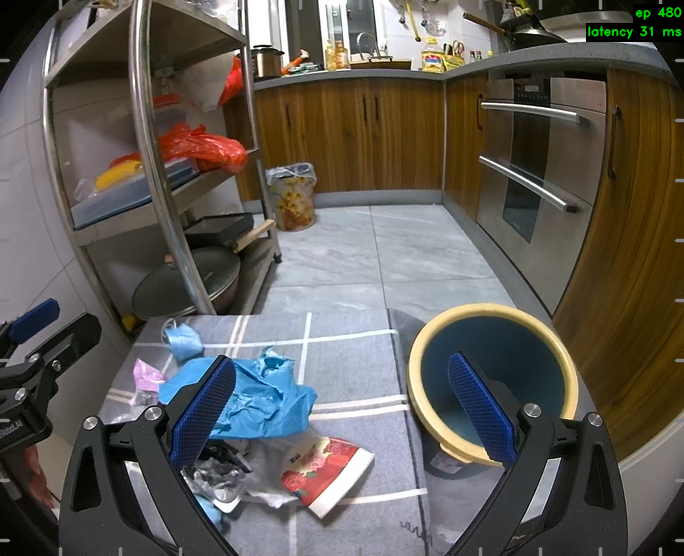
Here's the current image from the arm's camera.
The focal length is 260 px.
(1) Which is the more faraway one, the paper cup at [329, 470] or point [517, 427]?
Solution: the paper cup at [329, 470]
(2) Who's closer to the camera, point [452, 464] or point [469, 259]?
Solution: point [452, 464]
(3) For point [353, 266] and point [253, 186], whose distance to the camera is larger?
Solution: point [253, 186]
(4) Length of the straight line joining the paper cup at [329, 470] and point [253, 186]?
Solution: 59.4 inches
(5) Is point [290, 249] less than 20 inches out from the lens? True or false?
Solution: false
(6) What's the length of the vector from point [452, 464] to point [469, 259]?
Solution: 33.6 inches
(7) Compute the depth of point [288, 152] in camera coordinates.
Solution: 50.9 inches
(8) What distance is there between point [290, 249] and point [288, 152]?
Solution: 23.3 inches
